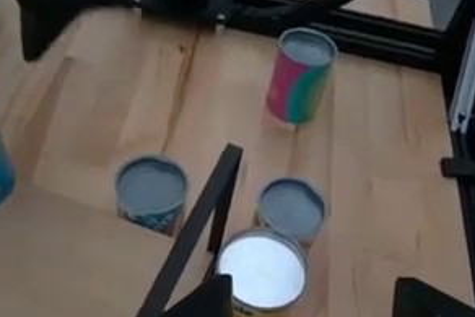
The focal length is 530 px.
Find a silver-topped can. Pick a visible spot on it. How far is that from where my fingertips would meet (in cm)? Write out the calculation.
Where the fingertips would meet: pixel (324, 307), depth ~ 11.0 cm
Silver-topped can: pixel (150, 176), depth ~ 47.2 cm
Ahead = object depth - fingertip depth = 47.2 - 11.0 = 36.2 cm
Right of the fingertips ~ -12.2 cm
Down from the fingertips ~ -5.4 cm
Distance = sqrt(ahead**2 + right**2 + down**2) = sqrt(36.2**2 + (-12.2)**2 + (-5.4)**2) = 38.6 cm
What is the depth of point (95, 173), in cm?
52.3
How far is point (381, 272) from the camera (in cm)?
52.3
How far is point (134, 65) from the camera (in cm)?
62.5
